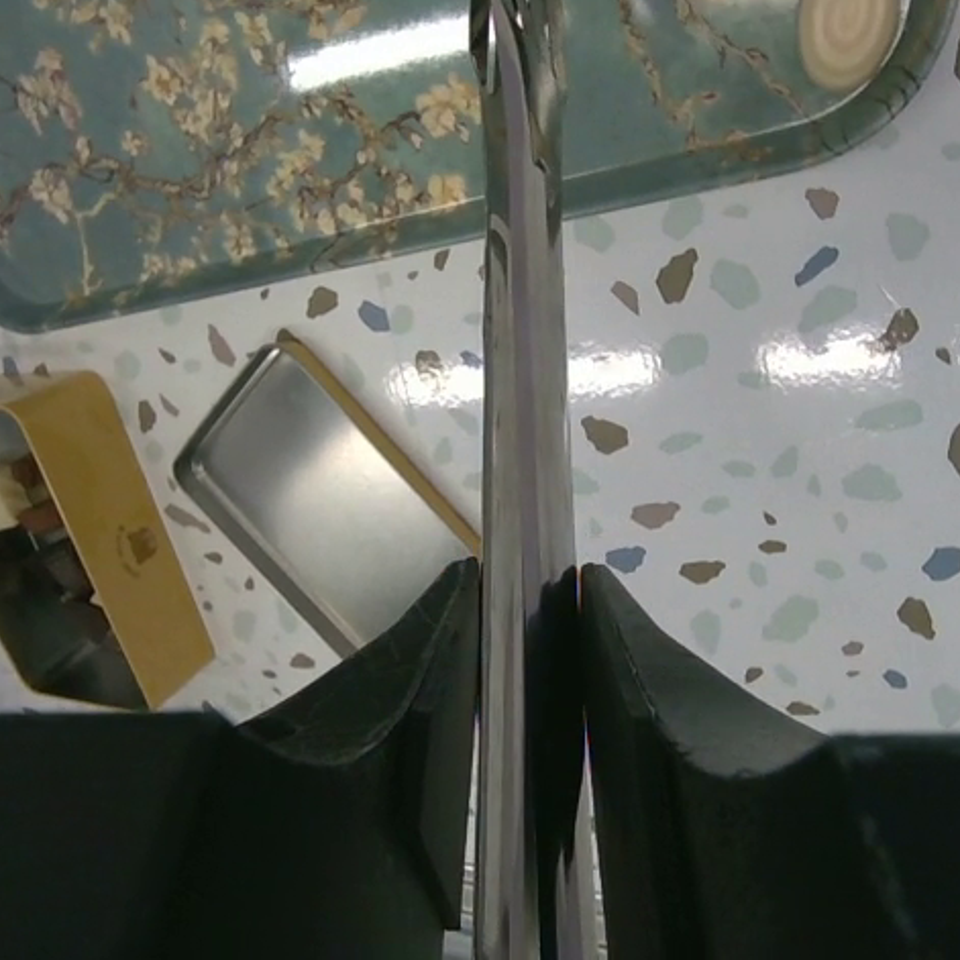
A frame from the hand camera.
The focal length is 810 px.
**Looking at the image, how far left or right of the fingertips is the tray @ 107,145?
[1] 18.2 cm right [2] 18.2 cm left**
[2]

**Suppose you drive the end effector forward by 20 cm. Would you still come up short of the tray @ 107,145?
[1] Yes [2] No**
[1]

